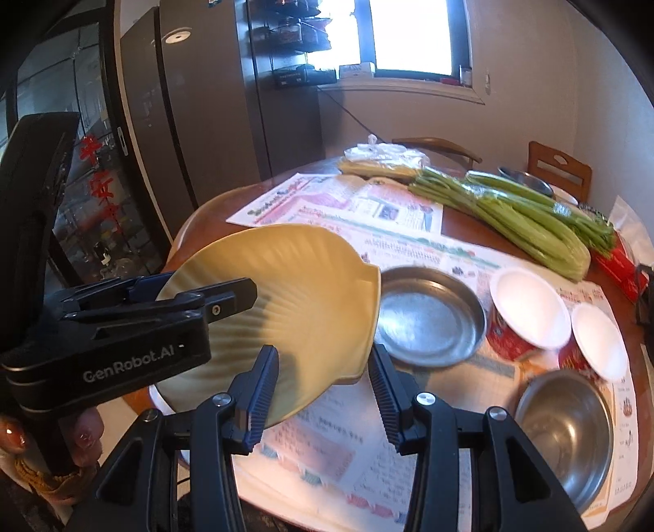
Input: How long would a straight line from the surface at (205,117) to the surface at (257,477) be (centimetres)?
Output: ~114.5 centimeters
Input: Quick one: depth of the surface at (176,273) (centimetres)?
Output: It's about 15.3 centimeters away.
Input: How far is the surface at (337,397) located from the surface at (225,346) (centimetres)?
Output: The distance is about 11.1 centimeters.
